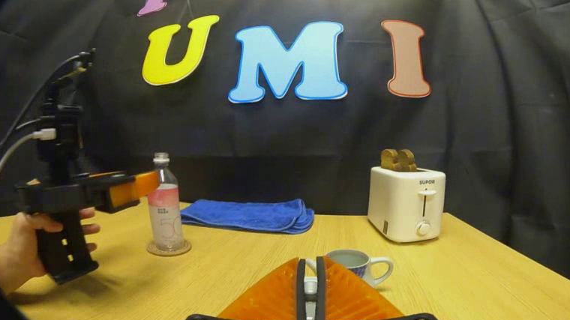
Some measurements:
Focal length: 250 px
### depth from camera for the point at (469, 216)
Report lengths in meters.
0.510 meters, roughly.

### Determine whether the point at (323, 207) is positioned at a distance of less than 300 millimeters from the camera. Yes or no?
no

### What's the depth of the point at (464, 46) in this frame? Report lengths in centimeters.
Depth: 51.1 centimeters.

